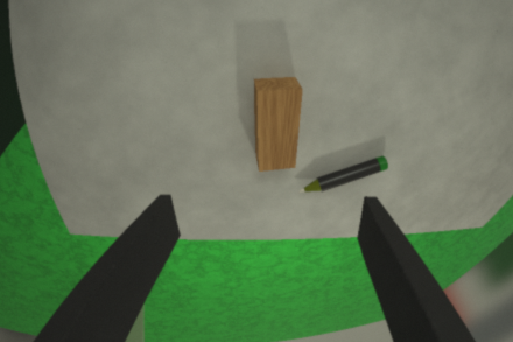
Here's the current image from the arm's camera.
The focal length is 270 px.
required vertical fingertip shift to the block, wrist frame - 0.010 m up.
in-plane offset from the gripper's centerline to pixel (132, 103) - 0.125 m left; 0.037 m up.
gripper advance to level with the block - 0.127 m.
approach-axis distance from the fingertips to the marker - 0.182 m.
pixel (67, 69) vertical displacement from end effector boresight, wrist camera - 0.080 m up.
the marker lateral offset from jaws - 0.074 m right.
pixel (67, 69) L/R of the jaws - Left.
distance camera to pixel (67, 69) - 0.148 m.
